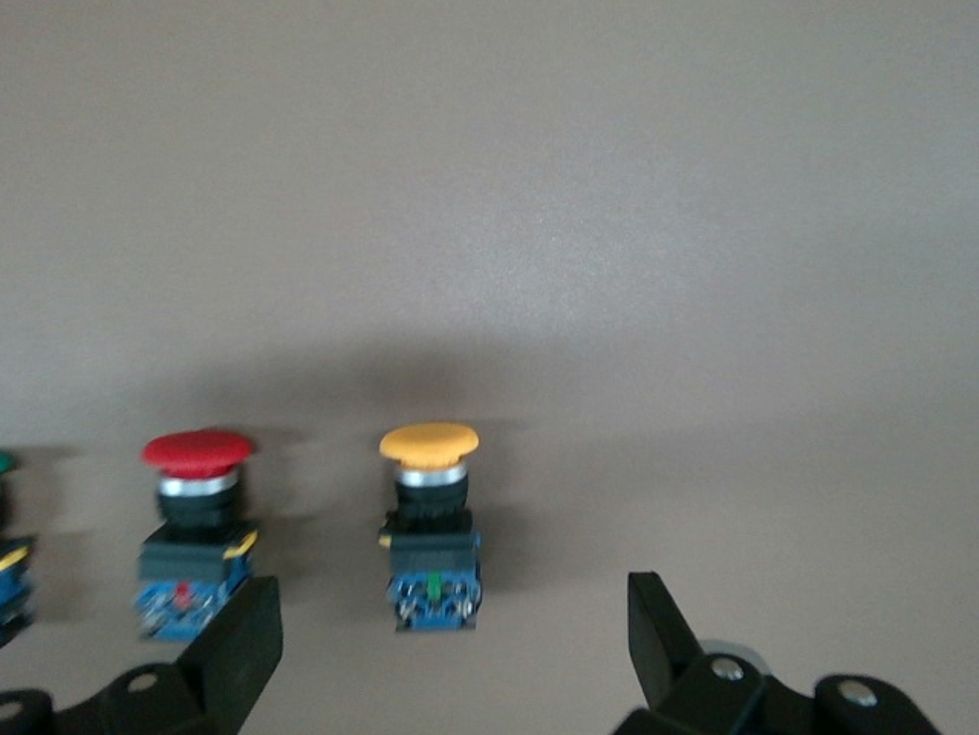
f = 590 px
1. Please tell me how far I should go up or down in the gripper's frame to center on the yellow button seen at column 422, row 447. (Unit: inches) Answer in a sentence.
Go 0.8 in up.
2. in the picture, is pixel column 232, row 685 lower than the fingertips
Yes.
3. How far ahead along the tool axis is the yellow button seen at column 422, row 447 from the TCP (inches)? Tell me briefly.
2.8 in in the pointing direction.
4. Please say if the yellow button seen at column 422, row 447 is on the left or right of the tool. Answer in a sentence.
It's left for the yellow button seen at column 422, row 447.
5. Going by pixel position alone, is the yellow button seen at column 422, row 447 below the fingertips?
No.
